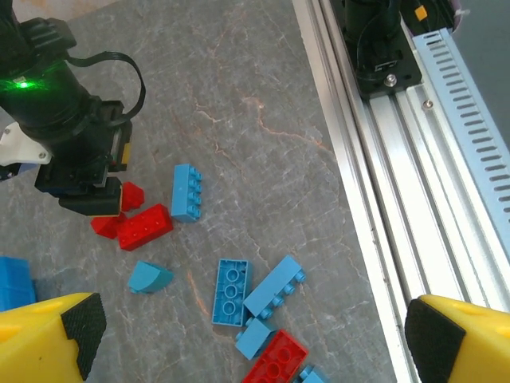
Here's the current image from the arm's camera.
<question>How far in front of the end effector tip, along its axis, is the small red lego seen at (x=140, y=229)? I need it in metres.</question>
<answer>0.246 m</answer>
<question>How far would the fingers have to move in a straight line to touch the blue brick seen at (x=234, y=271)? I need it in metres.</question>
<answer>0.241 m</answer>
<question>The gripper needs to line up with the small red lego seen at (x=140, y=229); what side-to-side move does that take? I need it in metres.</question>
<answer>Left: 0.137 m</answer>
